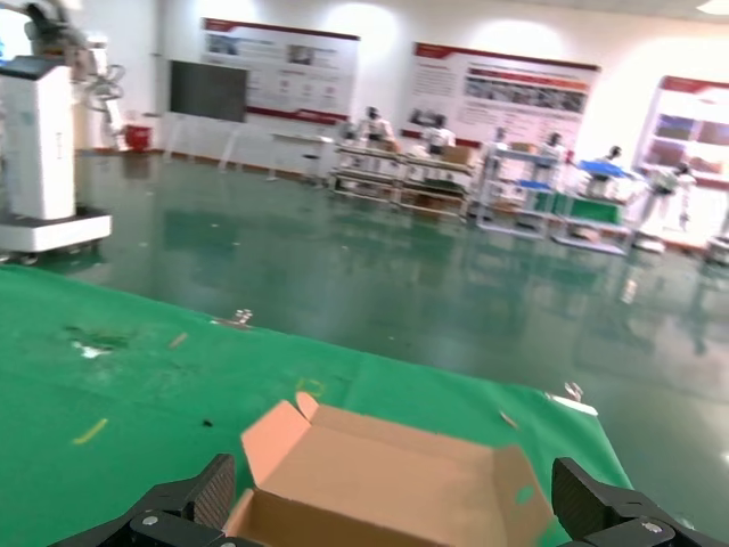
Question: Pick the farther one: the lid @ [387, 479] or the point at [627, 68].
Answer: The farther one is the point at [627, 68].

